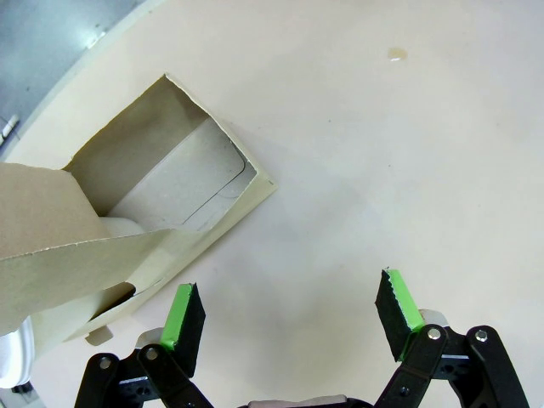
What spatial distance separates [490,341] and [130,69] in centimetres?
34.6

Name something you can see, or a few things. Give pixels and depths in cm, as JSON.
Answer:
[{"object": "carrier", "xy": [161, 169], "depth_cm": 25.7}]

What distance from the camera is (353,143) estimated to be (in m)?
0.236

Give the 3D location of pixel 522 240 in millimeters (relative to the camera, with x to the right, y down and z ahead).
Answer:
(222, 29, 208)

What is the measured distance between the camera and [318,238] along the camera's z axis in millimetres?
236

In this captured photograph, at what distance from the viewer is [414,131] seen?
229mm

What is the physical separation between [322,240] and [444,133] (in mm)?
137

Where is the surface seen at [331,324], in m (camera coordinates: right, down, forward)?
(0.047, 0.092, 0.231)

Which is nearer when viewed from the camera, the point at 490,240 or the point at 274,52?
the point at 490,240

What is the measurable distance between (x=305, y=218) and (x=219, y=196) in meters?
0.072

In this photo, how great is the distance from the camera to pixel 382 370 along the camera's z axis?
222 mm

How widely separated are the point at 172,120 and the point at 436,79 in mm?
224

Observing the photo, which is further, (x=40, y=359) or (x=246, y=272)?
(x=40, y=359)

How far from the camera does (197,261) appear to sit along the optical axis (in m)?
0.249

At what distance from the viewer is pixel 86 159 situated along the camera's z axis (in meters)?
0.176

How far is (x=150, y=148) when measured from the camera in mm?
224

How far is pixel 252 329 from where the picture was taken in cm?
23.9

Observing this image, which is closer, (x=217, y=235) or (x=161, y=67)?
(x=217, y=235)
